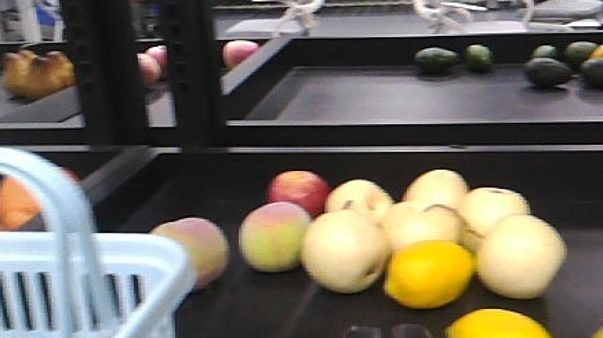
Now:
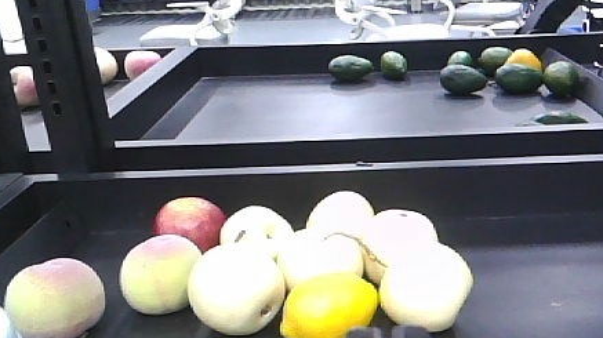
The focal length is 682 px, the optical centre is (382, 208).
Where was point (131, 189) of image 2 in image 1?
[244, 162]
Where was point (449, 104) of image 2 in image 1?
[534, 95]
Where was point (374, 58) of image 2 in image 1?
[460, 50]
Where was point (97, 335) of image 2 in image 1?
[220, 287]
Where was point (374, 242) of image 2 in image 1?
[470, 215]
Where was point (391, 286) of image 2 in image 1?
[487, 255]
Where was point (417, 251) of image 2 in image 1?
[512, 224]
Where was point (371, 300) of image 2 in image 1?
[468, 266]
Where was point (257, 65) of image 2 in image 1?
[346, 56]
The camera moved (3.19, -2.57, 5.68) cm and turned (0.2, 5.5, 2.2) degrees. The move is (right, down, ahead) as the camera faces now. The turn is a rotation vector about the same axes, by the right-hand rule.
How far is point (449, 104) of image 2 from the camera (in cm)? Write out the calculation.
Match in image 1: (534, 95)
Lens distortion: small
Without the rotation = (534, 95) rotated by (-0.2, -5.5, -2.2) degrees = (462, 95)
Shift in x = 462 - 449 = 13 px
Pixels from centre = 462 - 382 = 80 px
Depth = (focal length × move right - pixels from centre × move ahead) / shift = (682 × 3.19 - 80 × 5.68) / 13 = (2175.58 - 454.4) / 13 = 1721.18 / 13 = 132.4 cm
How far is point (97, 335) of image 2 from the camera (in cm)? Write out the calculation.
Match in image 1: (220, 287)
Lens distortion: small
Without the rotation = (220, 287) rotated by (-0.2, -5.5, -2.2) degrees = (152, 299)
Shift in x = 152 - 97 = 55 px
Pixels from centre = 152 - 382 = -230 px
Depth = (focal length × move right - pixels from centre × move ahead) / shift = (682 × 3.19 - (-230) × 5.68) / 55 = (2175.58 - (-1306.4)) / 55 = 3481.98 / 55 = 63.3 cm
